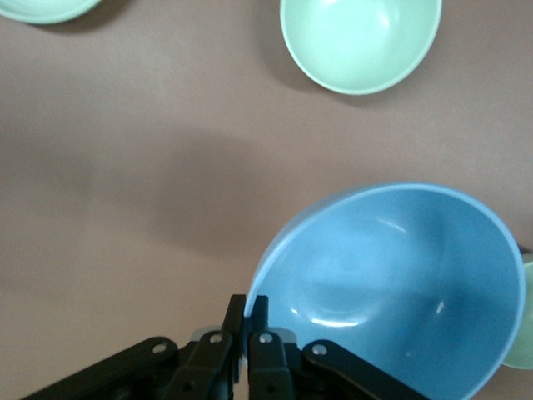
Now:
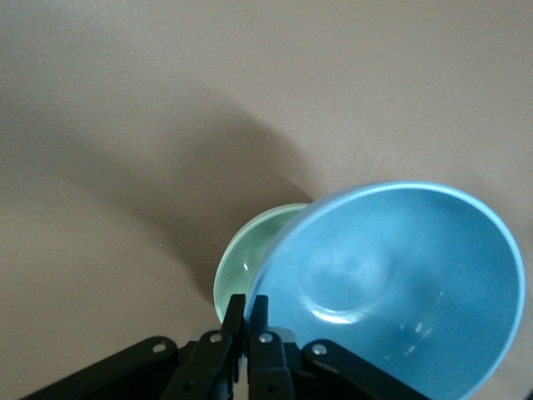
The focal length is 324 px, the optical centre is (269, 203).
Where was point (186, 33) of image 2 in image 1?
[408, 166]
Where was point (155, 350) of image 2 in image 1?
on the gripper
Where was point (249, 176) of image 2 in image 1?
hidden
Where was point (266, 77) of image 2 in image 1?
[465, 174]
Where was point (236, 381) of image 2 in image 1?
on the gripper
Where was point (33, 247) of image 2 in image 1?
hidden
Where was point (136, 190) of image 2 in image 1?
hidden
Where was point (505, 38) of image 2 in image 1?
out of view
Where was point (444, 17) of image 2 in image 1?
out of view
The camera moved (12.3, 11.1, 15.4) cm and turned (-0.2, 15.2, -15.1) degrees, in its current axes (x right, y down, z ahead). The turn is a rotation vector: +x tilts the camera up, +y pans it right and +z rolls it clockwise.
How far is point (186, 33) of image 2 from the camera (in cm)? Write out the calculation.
Match in image 1: (408, 166)
Lens distortion: small
With the camera's turn undone = (408, 166) rotated by (0.2, -15.2, 15.1) degrees = (320, 192)
Disparity in y = 192 − 33 = 159 px
Pixels from centre = 192 − 203 = -11 px
Depth = (focal length × move down − pixels from centre × move ahead) ÷ disparity = (324 × 11.1 − (-11) × 15.4) ÷ 159 = (3596.4 − (-169.4)) ÷ 159 = 3765.8 ÷ 159 = 23.7 cm
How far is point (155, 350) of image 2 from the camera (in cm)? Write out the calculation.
Match in image 1: it moves with the camera, so can't triangulate
Depth by eye ≈ 10.8 cm
